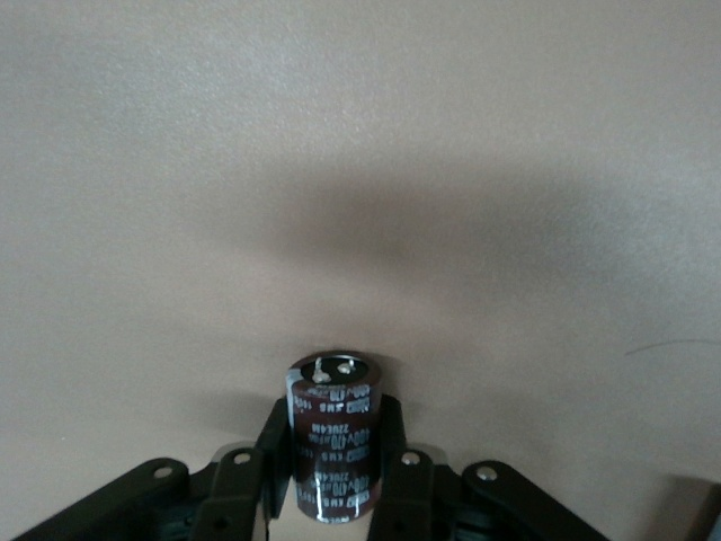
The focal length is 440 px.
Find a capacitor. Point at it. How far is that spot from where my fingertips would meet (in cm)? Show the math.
Where the fingertips would meet: pixel (336, 440), depth ≈ 16.4 cm
Capacitor: pixel (331, 434), depth ≈ 13.1 cm
Ahead = object depth − fingertip depth = 13.1 − 16.4 = -3.3 cm
Right of the fingertips ≈ 0.1 cm
Down from the fingertips ≈ -1.5 cm
Total distance = √(ahead² + right² + down²) = √((-3.3)² + 0.1² + (-1.5)²) = 3.6 cm
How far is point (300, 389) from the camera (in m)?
0.131
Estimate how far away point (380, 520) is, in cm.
8.7
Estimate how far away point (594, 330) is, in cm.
14.7
